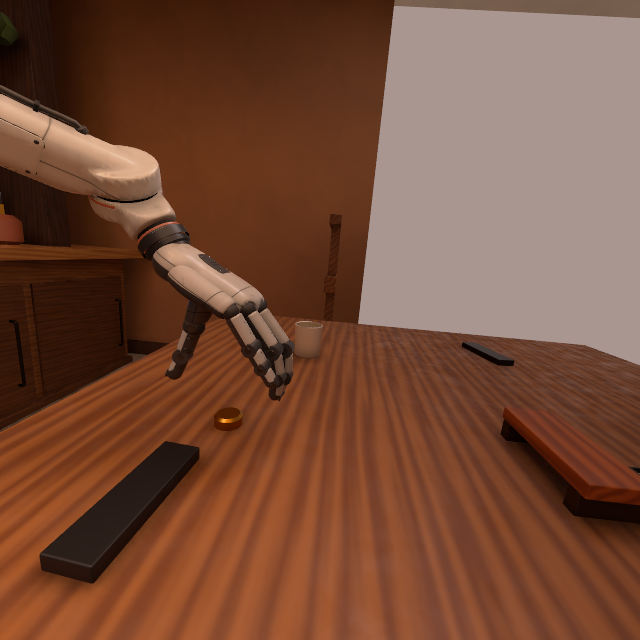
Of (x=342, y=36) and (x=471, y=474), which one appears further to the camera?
(x=342, y=36)

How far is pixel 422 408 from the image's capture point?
23.19 inches

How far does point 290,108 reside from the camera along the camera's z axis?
2268 millimetres

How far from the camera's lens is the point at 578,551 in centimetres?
31.2

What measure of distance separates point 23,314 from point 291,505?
205.7 cm

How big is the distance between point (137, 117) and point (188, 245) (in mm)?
2726

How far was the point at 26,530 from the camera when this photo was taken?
11.25 inches

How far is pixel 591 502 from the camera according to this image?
0.351 metres

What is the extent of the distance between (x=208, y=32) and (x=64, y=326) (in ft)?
7.488

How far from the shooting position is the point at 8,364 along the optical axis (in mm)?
1591

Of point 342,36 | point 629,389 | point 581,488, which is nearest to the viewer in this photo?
point 581,488

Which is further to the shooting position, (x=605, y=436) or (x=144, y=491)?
(x=605, y=436)

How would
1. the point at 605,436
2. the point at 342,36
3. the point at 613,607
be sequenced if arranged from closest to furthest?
1. the point at 613,607
2. the point at 605,436
3. the point at 342,36

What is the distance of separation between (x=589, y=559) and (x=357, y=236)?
2.312 m

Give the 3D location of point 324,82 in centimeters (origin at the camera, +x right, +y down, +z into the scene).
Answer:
(3.3, -173.4, 221.9)

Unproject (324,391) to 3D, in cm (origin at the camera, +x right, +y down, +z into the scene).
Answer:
(0.9, 14.7, 62.6)

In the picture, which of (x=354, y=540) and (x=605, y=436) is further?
(x=605, y=436)

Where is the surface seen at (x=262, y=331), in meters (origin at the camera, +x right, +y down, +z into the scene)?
(-0.074, 0.015, 0.391)

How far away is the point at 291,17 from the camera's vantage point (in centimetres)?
214.7

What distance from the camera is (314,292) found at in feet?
8.354

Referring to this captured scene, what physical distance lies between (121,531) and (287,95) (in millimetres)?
2711

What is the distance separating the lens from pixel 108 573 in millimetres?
255

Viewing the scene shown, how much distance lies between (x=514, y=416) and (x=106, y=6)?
3.505 metres
